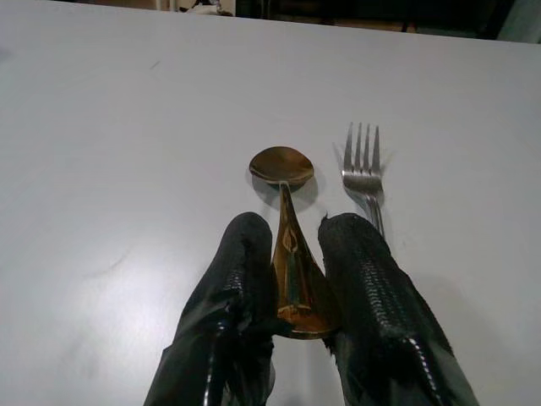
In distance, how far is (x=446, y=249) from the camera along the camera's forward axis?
183 mm

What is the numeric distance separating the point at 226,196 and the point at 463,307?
0.13 m

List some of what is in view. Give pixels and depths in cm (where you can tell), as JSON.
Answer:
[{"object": "gold spoon", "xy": [286, 207]}, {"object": "silver fork", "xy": [363, 170], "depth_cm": 22.8}]

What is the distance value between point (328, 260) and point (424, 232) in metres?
0.13

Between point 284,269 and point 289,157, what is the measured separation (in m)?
0.14

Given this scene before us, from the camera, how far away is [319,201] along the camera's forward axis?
0.21m

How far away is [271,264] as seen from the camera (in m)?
0.09

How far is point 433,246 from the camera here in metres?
0.18

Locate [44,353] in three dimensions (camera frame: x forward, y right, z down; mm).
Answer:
(133, -88, 60)

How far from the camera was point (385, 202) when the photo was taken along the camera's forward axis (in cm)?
20.8

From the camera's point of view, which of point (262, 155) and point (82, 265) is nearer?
point (82, 265)

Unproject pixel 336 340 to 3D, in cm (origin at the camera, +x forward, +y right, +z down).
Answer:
(7.7, 1.5, 3.1)

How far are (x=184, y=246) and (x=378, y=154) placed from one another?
0.15 m

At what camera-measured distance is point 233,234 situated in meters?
0.09

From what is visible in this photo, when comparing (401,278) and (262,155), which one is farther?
(262,155)

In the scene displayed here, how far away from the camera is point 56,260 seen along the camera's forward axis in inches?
6.46

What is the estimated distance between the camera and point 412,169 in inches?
9.02

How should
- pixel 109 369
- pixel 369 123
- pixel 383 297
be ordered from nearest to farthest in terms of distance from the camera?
1. pixel 383 297
2. pixel 109 369
3. pixel 369 123
